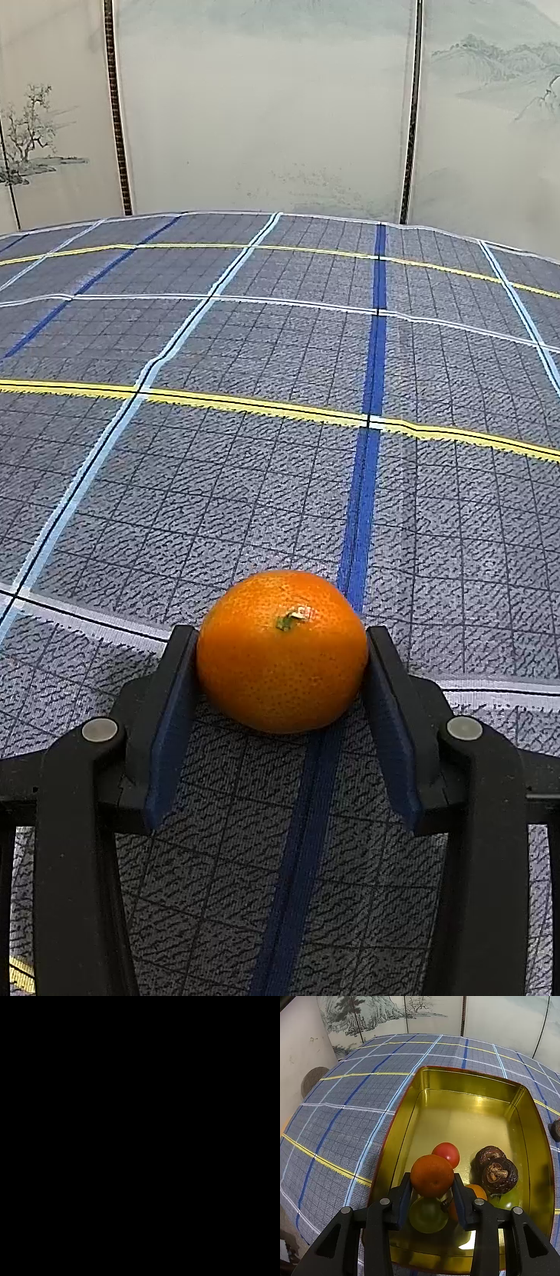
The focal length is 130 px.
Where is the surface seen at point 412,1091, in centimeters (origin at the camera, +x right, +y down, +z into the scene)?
(-1.0, -6.0, 16.9)

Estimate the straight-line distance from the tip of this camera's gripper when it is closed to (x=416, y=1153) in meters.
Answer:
0.04

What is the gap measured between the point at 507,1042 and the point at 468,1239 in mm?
948

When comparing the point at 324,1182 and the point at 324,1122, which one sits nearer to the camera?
the point at 324,1182

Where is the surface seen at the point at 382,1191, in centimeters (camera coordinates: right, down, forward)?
(-3.7, 5.2, 11.4)

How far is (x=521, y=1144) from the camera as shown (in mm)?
152

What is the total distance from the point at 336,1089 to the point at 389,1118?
7.82 inches

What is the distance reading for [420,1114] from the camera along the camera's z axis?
19.2cm

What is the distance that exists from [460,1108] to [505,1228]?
17.1 centimetres

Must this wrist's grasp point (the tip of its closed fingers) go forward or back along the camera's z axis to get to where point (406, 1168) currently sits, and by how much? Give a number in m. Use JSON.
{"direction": "forward", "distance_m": 0.024}

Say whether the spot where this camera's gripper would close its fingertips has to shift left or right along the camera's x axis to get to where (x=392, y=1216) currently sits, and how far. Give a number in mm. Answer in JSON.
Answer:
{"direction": "left", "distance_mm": 28}

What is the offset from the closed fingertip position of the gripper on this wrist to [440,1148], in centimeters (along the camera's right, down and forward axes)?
(1.1, -2.7, 0.4)

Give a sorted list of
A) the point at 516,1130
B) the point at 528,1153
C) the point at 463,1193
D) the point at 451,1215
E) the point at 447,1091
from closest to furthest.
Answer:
1. the point at 463,1193
2. the point at 451,1215
3. the point at 528,1153
4. the point at 516,1130
5. the point at 447,1091

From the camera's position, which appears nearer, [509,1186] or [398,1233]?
[509,1186]

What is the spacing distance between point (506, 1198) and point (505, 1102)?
169 mm

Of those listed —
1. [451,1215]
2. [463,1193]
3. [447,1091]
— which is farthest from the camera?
[447,1091]

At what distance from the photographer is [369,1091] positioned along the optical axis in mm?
240

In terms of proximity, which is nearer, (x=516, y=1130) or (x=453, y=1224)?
(x=453, y=1224)

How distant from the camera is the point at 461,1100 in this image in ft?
0.66

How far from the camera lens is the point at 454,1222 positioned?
0.12 m

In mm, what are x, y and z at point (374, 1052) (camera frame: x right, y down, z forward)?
(-160, -284, 365)

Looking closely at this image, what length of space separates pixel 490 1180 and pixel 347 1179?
0.17 meters

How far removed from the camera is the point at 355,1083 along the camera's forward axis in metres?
0.27

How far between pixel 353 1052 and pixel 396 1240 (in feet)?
1.99

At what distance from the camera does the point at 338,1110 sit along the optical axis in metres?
0.23

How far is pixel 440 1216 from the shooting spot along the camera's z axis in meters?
0.10

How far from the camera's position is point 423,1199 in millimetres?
106
